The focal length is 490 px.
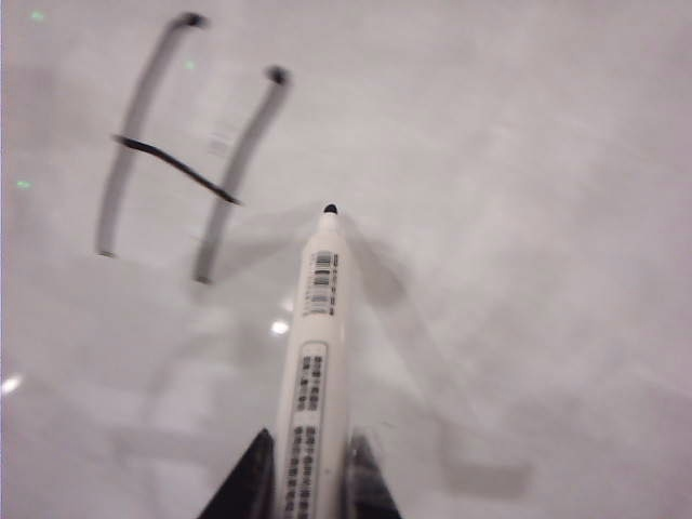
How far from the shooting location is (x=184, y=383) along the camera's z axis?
215 millimetres

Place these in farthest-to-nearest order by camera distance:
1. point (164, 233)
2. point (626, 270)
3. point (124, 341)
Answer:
1. point (124, 341)
2. point (164, 233)
3. point (626, 270)

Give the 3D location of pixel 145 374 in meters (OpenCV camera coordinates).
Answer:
(-0.091, 0.051, 0.217)

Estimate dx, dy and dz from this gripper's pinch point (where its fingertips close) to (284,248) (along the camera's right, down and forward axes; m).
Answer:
(-0.016, -0.041, 0.086)

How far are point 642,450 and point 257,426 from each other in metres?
0.157

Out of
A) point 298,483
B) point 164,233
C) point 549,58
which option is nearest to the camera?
point 298,483

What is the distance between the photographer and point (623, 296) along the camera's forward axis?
169mm

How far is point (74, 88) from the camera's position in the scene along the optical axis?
0.557ft

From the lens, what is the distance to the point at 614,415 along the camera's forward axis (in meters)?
0.188

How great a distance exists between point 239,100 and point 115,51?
0.044 m

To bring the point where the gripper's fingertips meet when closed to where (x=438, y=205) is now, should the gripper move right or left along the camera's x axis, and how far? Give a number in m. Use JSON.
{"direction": "right", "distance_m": 0.038}

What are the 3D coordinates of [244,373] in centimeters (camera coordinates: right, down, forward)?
(-4.5, 4.9, 20.8)

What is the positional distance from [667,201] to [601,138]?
3.0 centimetres

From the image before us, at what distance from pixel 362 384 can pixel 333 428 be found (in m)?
0.104

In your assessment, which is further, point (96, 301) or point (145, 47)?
point (96, 301)

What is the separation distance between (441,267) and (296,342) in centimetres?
7.5

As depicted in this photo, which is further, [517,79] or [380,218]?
[380,218]

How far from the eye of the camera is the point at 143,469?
0.242 meters

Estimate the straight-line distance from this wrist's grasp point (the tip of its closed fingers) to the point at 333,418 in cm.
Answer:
0.8

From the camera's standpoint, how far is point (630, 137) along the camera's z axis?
149 millimetres

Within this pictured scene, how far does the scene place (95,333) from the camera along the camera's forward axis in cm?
21.2

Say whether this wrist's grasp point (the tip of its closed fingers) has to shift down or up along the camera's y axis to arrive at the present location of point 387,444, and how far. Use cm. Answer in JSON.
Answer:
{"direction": "down", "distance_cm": 4.3}

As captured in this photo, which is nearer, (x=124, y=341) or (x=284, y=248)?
(x=284, y=248)

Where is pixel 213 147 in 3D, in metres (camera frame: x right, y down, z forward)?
(-0.048, -0.038, 0.171)

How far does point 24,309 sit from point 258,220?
11.8cm

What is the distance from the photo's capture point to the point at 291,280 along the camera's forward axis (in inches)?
7.36

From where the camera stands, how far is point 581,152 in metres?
0.153
